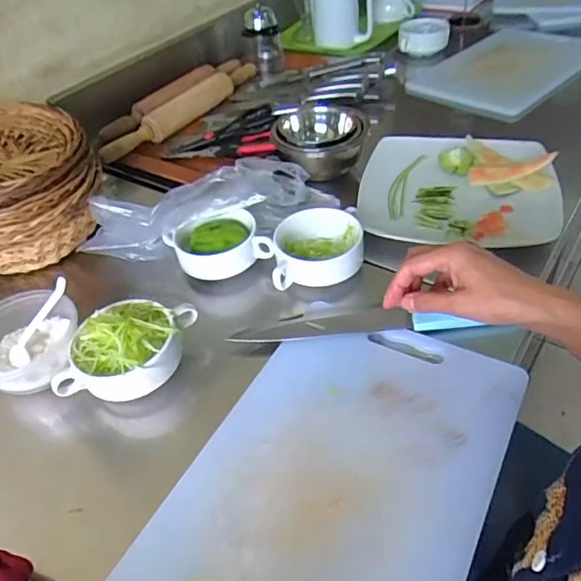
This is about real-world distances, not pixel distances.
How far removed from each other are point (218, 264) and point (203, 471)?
242 mm

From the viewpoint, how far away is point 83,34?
2.946 feet

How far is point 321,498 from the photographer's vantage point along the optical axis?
400mm

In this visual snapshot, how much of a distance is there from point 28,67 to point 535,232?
0.791m

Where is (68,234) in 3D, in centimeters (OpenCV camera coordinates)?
(-28.4, -7.2, 64.5)

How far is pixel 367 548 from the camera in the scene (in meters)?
0.372

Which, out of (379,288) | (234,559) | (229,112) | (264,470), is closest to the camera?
(234,559)

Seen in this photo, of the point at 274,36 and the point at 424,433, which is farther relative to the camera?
the point at 274,36

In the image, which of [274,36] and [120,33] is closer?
[120,33]

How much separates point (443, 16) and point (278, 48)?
605 millimetres

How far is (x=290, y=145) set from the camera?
696 mm

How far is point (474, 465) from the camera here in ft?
1.339

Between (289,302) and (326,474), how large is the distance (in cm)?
22.9

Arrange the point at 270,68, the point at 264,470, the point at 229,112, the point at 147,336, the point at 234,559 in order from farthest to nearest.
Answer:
the point at 270,68 > the point at 229,112 > the point at 147,336 > the point at 264,470 > the point at 234,559

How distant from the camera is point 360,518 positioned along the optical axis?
387 millimetres

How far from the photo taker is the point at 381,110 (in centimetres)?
100.8

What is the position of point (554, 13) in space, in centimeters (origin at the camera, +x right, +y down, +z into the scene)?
(71.9, -75.4, 136.9)

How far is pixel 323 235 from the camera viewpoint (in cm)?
62.7

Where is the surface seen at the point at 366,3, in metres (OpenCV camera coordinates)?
(0.193, -0.725, 1.269)

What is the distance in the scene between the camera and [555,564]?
0.829 ft

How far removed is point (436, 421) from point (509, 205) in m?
0.357

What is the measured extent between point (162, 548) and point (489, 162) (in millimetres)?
634

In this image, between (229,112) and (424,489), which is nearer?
(424,489)
